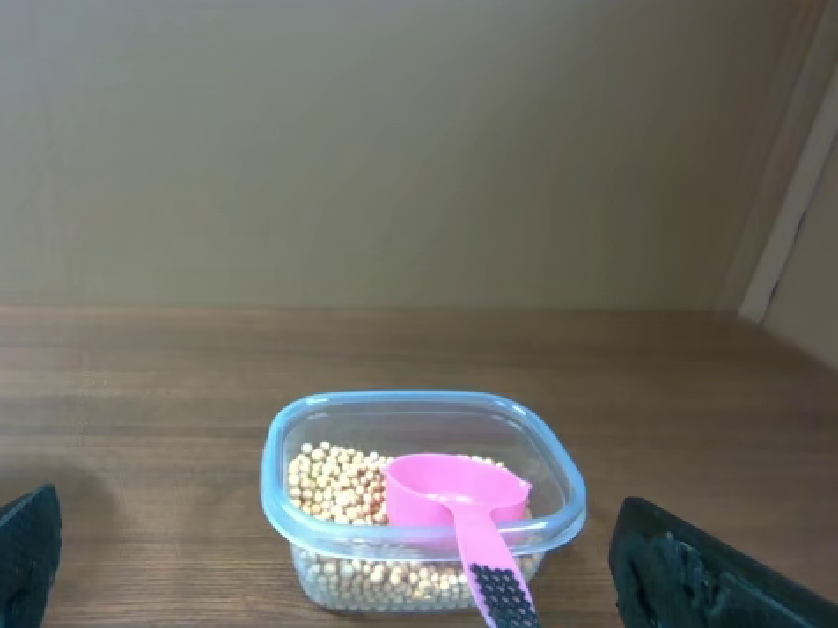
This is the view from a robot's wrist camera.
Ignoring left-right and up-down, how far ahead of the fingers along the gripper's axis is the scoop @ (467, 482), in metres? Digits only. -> 0.180
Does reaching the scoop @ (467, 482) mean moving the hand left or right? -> right
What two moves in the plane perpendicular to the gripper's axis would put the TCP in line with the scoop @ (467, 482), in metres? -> 0.071 right, 0.147 down
